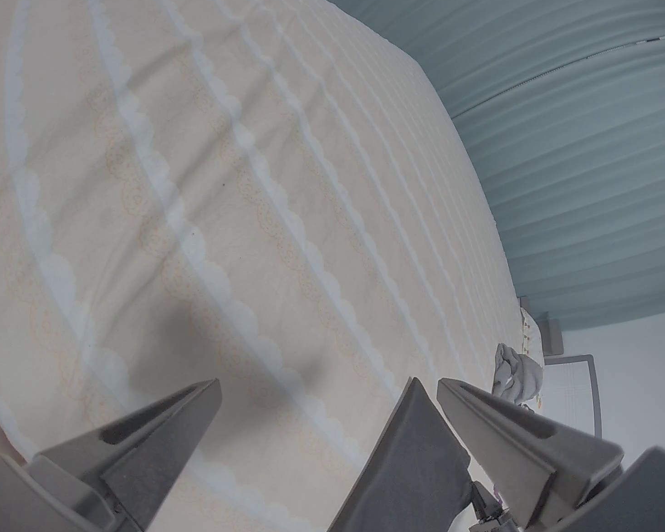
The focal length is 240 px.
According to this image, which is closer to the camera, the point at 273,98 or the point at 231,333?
the point at 231,333

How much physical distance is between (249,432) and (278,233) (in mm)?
138

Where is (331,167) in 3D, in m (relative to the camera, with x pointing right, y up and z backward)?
(-0.001, 0.101, -0.233)

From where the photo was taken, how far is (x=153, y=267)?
0.11 metres

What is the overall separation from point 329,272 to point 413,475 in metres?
0.25

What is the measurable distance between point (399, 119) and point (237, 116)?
36.4cm

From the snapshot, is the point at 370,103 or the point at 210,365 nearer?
the point at 210,365

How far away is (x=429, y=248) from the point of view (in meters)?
0.35

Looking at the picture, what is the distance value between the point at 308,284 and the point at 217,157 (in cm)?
11.6

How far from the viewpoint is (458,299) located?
15.68 inches

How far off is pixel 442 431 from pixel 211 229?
0.35 m

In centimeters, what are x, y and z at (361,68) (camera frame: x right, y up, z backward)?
(5.6, 37.5, -36.8)

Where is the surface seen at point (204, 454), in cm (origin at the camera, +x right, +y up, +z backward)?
(-7.2, -10.6, -10.0)

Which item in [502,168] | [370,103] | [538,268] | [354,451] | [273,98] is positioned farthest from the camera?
[538,268]

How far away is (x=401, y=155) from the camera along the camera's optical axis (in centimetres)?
36.7

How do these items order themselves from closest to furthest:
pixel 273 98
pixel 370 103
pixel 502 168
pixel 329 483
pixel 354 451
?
1. pixel 329 483
2. pixel 354 451
3. pixel 273 98
4. pixel 370 103
5. pixel 502 168

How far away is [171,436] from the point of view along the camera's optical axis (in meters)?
0.05

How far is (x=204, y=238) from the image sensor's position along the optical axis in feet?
0.44

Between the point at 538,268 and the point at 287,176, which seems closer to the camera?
the point at 287,176

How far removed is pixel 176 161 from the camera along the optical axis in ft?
0.42

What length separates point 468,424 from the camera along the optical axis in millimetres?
65

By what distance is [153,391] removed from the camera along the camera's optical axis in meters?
0.09

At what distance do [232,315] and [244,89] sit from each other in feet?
0.64
